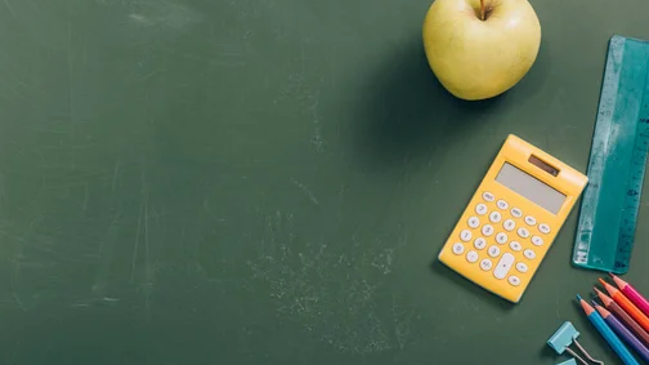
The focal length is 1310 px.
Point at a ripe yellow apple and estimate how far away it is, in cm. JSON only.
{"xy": [480, 38], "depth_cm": 82.3}
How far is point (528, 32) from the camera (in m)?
0.83
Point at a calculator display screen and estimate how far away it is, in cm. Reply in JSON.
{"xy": [531, 187], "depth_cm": 86.5}
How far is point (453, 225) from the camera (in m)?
0.87
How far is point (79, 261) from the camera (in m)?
0.88
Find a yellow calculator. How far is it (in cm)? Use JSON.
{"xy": [513, 218], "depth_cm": 86.2}
